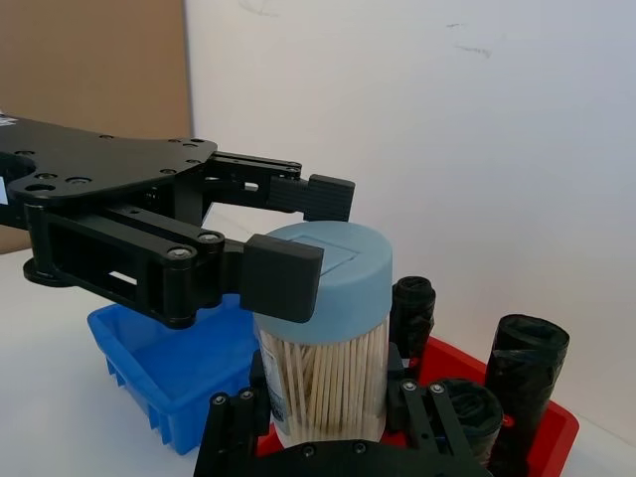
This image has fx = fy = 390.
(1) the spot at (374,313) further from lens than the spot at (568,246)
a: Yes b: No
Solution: b
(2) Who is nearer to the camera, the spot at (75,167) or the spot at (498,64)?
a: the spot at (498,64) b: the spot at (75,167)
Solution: b
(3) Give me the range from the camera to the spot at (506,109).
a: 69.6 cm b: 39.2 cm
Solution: b
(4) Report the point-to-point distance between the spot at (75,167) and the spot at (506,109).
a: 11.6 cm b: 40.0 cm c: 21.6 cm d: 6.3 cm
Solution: b
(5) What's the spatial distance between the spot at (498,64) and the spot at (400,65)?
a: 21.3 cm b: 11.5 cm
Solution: b
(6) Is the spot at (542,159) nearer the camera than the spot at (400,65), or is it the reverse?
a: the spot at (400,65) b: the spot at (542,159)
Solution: b
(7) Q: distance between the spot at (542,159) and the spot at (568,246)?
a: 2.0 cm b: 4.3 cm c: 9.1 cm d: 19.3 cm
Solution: c
